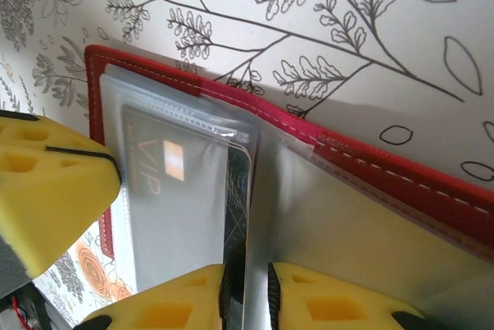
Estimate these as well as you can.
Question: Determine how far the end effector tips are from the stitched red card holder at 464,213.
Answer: The separation between the fingertips and the stitched red card holder at 464,213 measures 5.8 cm.

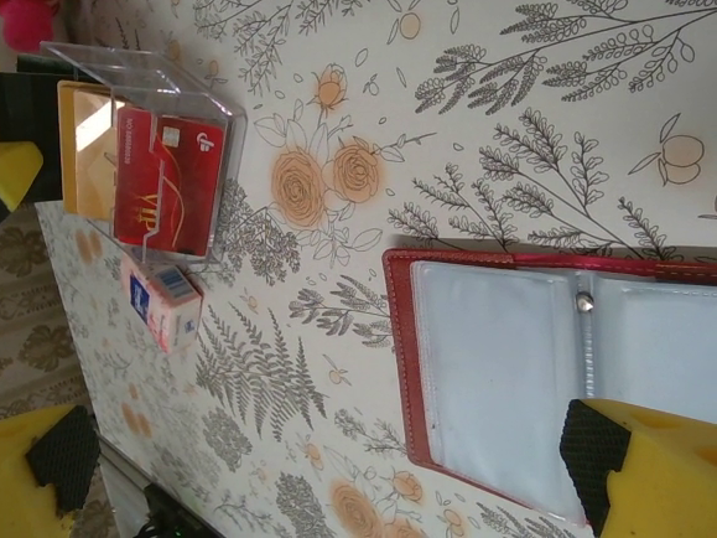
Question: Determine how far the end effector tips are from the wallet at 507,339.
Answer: The separation between the fingertips and the wallet at 507,339 measures 10.5 cm.

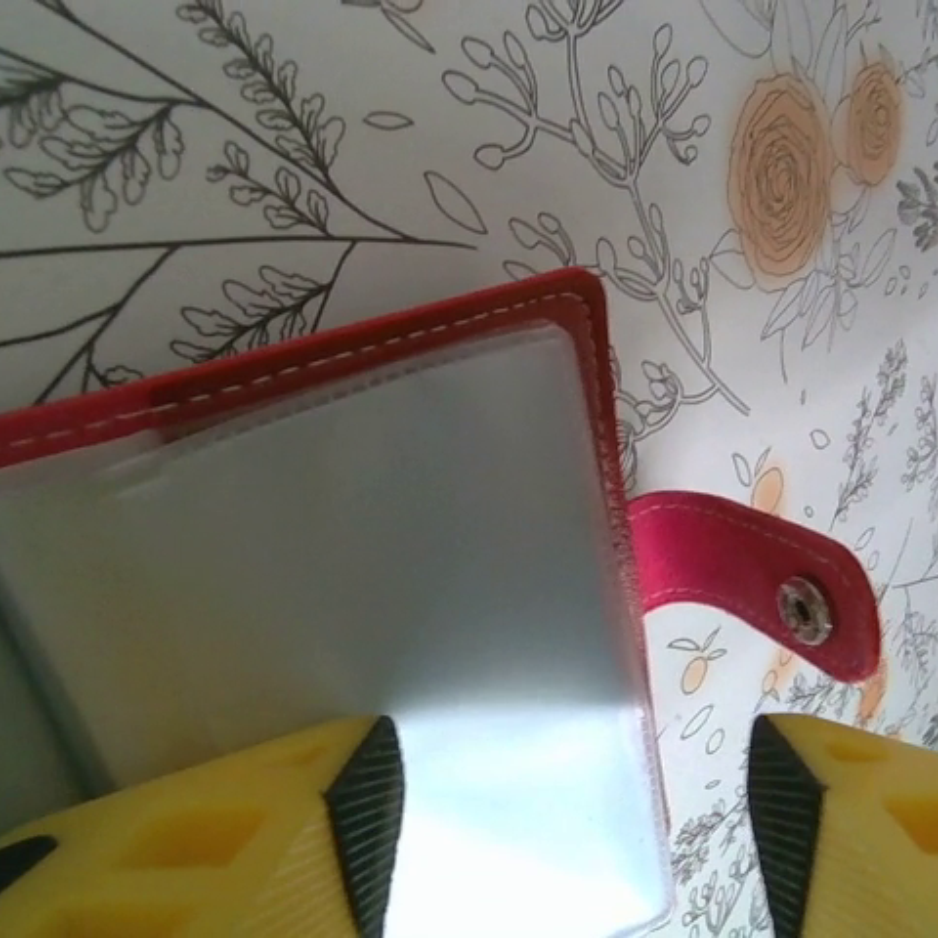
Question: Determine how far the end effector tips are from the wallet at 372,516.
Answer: The separation between the fingertips and the wallet at 372,516 measures 3.9 cm.

